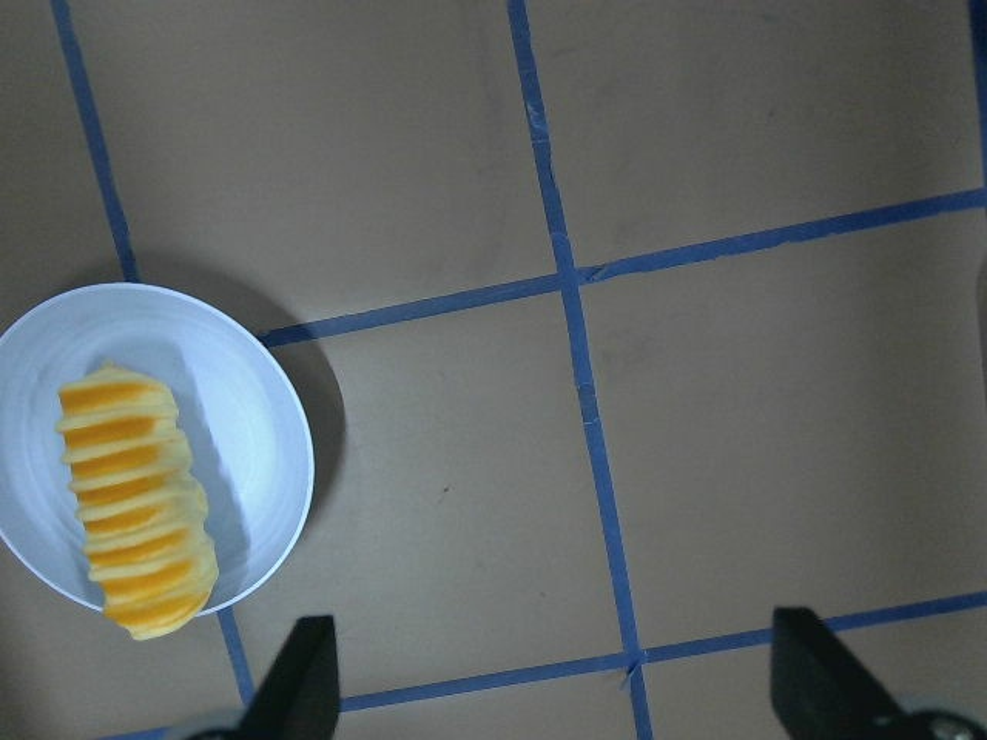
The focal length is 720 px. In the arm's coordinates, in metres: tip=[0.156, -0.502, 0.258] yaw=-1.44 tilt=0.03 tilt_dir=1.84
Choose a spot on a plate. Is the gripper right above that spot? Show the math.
Plate: at (241, 417)
Spot straight below the gripper: (532, 416)
Error right in the picture ~ -0.171 m
Error up in the picture ~ 0.003 m
Picture right, in the arm's axes = (cos(yaw), sin(yaw)) = (cos(-1.44), sin(-1.44)) = (0.130, -0.991)
Picture up, in the arm's axes = (-sin(yaw), cos(yaw)) = (0.991, 0.130)
Move = error right * picture right + error up * picture up = -0.171 * (0.130, -0.991) + 0.003 * (0.991, 0.130) = (-0.019, 0.170) m
Goal = tip + move = (0.156, -0.502) + (-0.019, 0.170) = (0.137, -0.332) m
Distance to move = sqrt((-0.019)**2 + 0.170**2) = 0.171 m
Lined up (within 0.02 m)? 0.171 >= 0.02, so no
